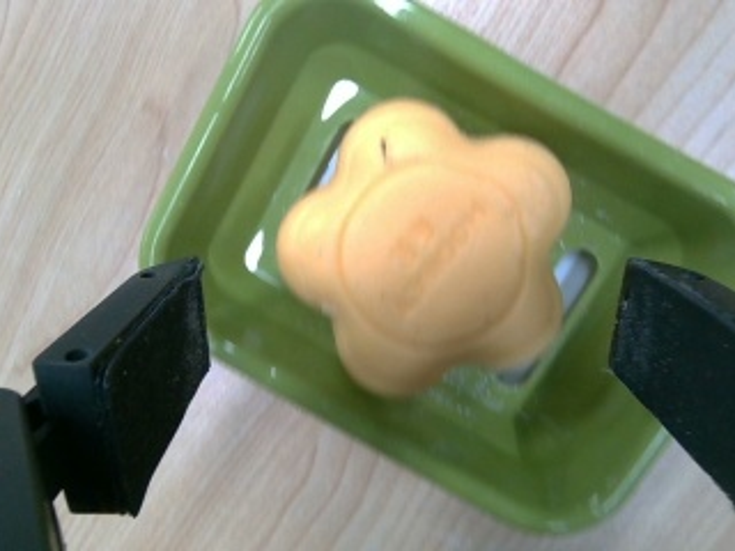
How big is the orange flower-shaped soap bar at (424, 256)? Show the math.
True size ≈ 6.0 cm
Edge pixels: (293, 211), (558, 303)
Size in the image = √((558 - 293)² + (303 - 211)²) = 281 px
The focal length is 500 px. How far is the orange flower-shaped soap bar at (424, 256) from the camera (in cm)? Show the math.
Depth = focal length · true size / size in the image = 500 · 6.0 / 281 = 10.7 cm
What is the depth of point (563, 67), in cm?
13.6
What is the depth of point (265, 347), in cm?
11.9
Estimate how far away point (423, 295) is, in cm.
10.1
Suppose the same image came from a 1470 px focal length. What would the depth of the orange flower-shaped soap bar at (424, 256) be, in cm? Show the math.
Depth = focal length · true size / size in the image = 1470 · 6.0 / 281 = 31.4 cm
